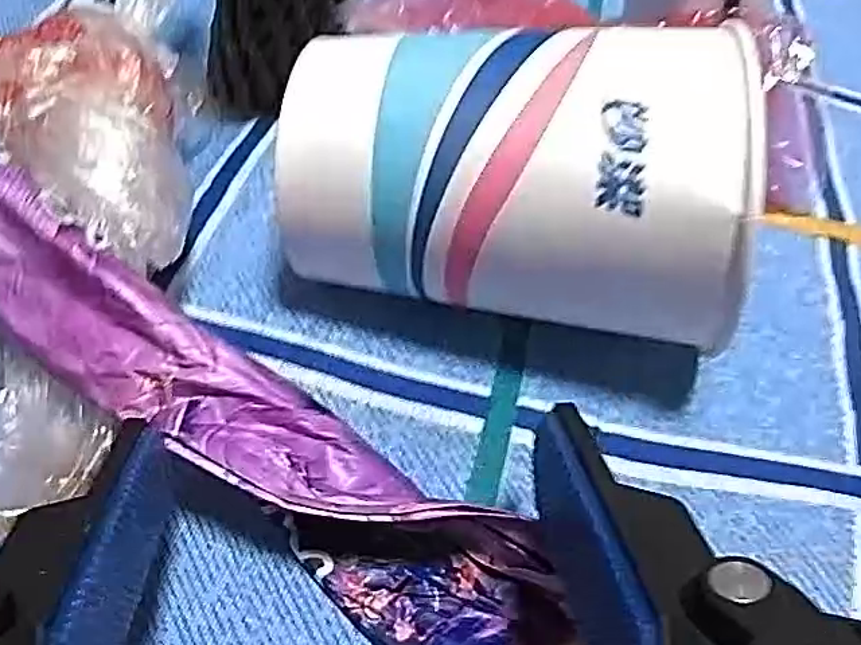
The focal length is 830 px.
**Question:** Does the paper cup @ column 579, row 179 measure over 3.6 cm across? (Y/N)
**Answer:** Y

**Question:** Picture-wise, does getting the crinkled purple foil wrapper to the paper cup require moving it down or up?
**Answer:** up

**Question:** Right or left: which way would the paper cup need to move to be horizontally centred in the frame?
**Answer:** left

